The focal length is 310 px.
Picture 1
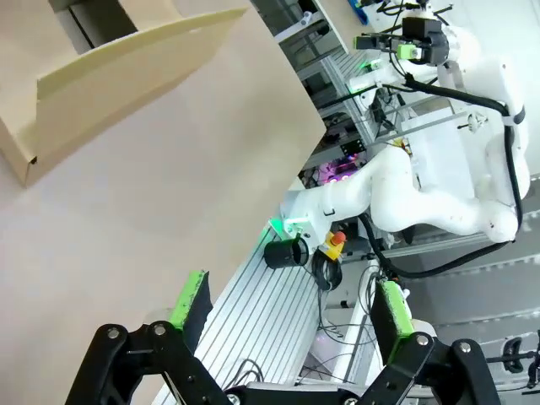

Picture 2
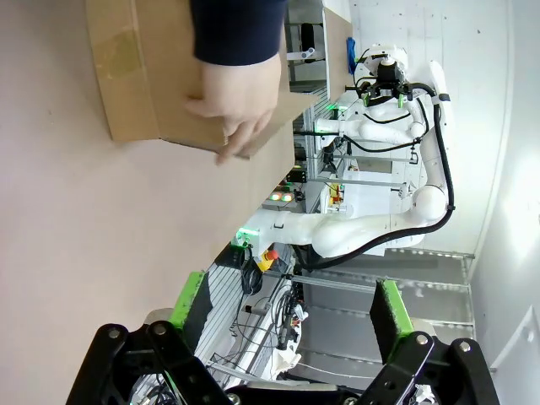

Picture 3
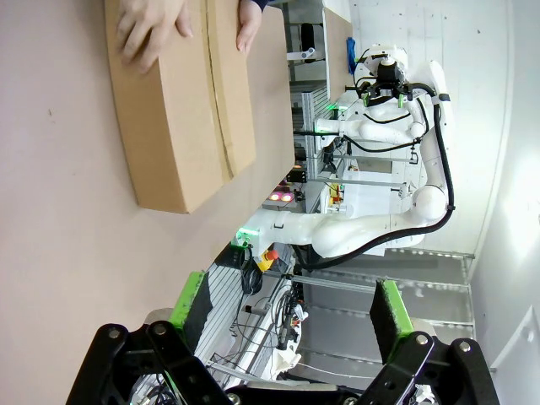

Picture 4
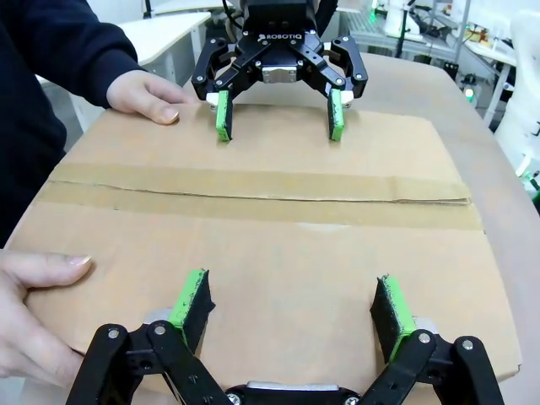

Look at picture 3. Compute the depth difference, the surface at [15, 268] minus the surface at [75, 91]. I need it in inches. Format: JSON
{"estimate_in": -2.2}
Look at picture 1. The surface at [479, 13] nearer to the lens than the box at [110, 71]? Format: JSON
{"estimate": false}
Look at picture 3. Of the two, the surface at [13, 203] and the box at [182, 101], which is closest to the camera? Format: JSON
{"estimate": "surface at [13, 203]"}
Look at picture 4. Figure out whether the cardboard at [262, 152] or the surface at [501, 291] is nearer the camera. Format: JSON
{"estimate": "surface at [501, 291]"}
